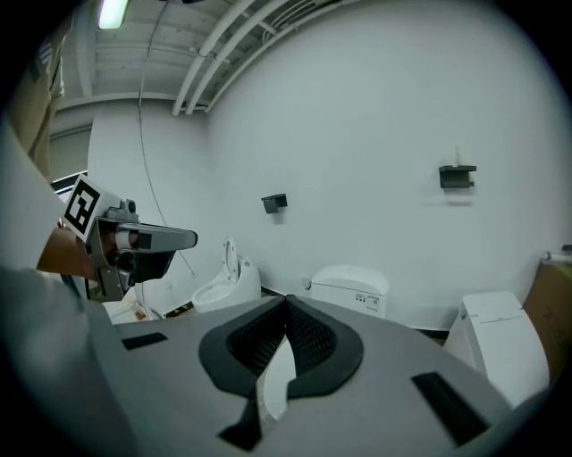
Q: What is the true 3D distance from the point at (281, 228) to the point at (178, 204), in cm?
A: 129.1
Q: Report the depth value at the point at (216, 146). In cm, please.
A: 142.7
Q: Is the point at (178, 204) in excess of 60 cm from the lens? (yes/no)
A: Yes.
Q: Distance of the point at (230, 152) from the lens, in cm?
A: 128.9
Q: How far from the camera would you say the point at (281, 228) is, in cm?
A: 112.3
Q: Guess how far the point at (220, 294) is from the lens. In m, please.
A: 1.064
